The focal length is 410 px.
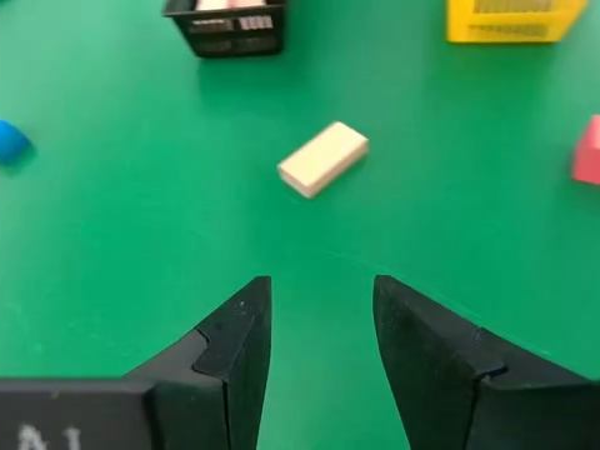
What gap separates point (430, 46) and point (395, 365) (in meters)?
0.348

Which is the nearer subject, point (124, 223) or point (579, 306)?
point (579, 306)

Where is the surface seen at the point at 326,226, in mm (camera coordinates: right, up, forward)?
(17, -1, 270)

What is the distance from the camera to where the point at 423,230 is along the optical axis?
0.261m

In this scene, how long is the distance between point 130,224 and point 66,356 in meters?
0.096

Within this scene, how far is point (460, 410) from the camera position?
65mm

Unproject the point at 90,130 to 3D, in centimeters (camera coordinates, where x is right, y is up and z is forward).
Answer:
(-18.3, 8.2, 34.7)

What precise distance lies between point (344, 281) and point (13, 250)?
0.237 meters

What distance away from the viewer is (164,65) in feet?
1.273

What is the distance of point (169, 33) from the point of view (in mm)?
419

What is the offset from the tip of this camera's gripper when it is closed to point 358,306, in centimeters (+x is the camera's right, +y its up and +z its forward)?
(2.8, -2.7, 12.7)

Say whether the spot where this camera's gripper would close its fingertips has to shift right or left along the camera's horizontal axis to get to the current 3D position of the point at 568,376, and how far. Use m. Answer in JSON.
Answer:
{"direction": "right", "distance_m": 0.033}

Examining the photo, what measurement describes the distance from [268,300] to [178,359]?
0.104ft

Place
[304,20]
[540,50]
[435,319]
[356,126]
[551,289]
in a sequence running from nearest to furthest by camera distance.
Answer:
[435,319] → [551,289] → [356,126] → [540,50] → [304,20]

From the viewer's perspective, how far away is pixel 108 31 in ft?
1.419

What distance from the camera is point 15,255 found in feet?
0.916

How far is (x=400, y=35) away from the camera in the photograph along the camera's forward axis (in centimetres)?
37.8

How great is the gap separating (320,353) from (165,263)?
118 mm

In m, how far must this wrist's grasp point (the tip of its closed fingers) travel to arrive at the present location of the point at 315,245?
0.153

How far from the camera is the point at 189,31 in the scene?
1.174 feet

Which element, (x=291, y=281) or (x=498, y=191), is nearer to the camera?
(x=291, y=281)

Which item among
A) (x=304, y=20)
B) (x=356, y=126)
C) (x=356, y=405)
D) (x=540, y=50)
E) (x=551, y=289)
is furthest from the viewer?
(x=304, y=20)

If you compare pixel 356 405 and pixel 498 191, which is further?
pixel 498 191

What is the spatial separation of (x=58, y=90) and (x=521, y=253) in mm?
418

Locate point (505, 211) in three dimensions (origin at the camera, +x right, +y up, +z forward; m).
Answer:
(0.131, 0.008, 0.263)

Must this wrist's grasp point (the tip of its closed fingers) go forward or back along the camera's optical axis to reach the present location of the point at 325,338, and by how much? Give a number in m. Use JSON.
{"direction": "forward", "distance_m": 0.118}

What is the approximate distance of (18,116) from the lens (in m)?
0.366
